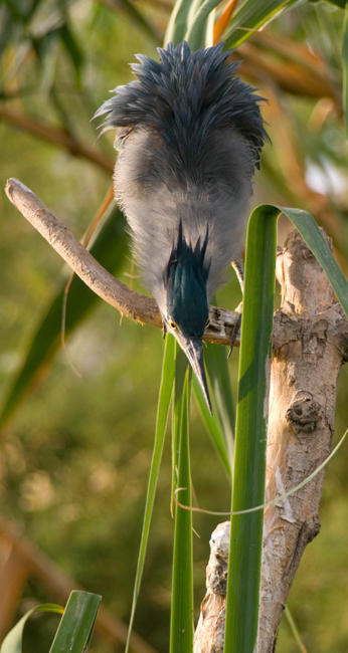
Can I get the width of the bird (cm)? 11.2
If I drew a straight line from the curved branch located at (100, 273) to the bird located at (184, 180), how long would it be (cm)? 19.2
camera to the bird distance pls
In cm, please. 86.7
